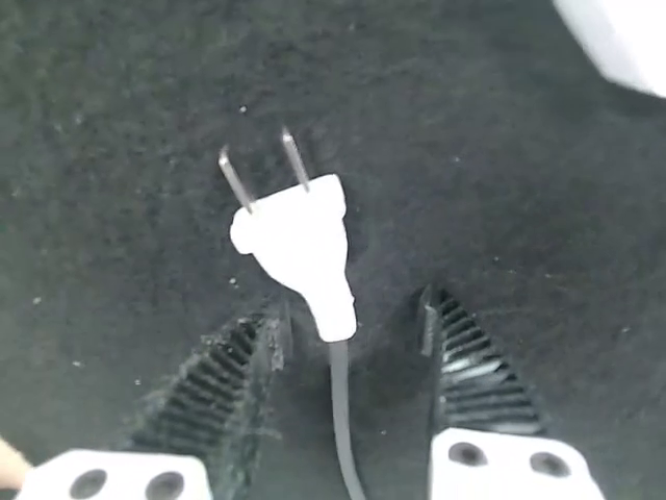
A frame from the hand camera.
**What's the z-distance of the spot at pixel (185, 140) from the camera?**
That's 3.8 inches.

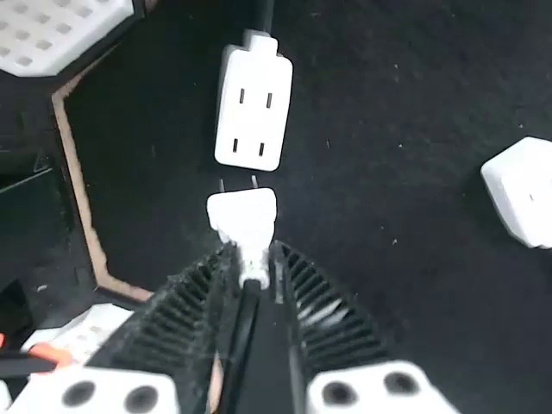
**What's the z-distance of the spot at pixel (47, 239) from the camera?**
That's 6.9 inches.

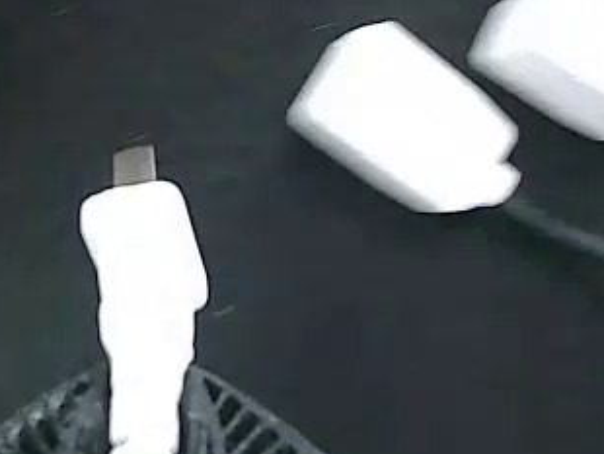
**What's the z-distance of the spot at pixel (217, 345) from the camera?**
That's 9.2 inches.

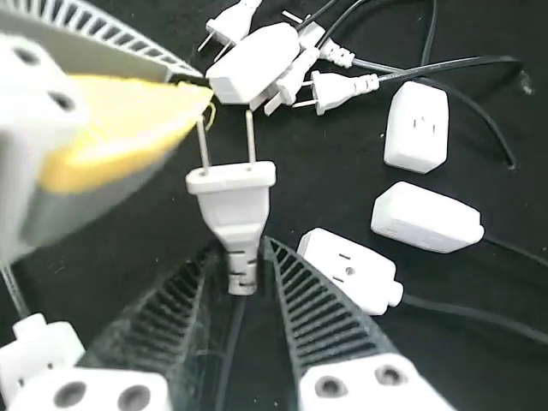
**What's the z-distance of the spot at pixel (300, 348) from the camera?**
That's 3.3 inches.

